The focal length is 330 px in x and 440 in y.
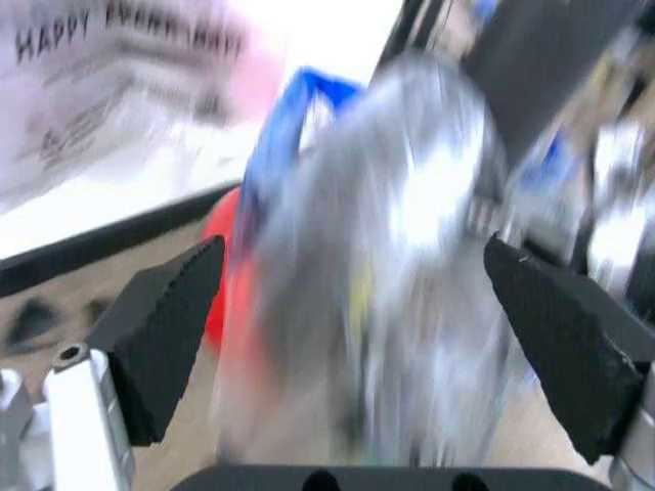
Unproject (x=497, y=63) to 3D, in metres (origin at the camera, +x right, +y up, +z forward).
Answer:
(0.351, 0.277, 0.670)

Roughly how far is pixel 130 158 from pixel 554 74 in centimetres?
73.3

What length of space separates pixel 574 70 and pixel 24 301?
930 millimetres

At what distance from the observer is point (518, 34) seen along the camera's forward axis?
636 millimetres

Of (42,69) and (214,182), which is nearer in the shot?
(42,69)

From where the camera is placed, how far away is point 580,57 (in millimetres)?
604

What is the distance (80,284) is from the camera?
482 mm

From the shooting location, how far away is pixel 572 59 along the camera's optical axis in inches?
23.94

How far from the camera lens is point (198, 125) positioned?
412mm

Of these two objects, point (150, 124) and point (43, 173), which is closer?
point (43, 173)

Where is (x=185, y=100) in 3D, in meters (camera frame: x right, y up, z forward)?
(-0.163, 0.128, 0.389)

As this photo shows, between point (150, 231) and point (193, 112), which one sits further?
point (150, 231)

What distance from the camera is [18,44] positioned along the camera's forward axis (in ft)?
0.778

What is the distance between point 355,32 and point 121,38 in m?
0.390

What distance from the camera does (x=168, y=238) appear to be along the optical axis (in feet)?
1.902

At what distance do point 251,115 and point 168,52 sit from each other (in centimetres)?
10.6

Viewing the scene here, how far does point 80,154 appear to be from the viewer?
1.042 ft

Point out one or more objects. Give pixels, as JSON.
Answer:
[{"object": "bag", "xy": [409, 235]}]
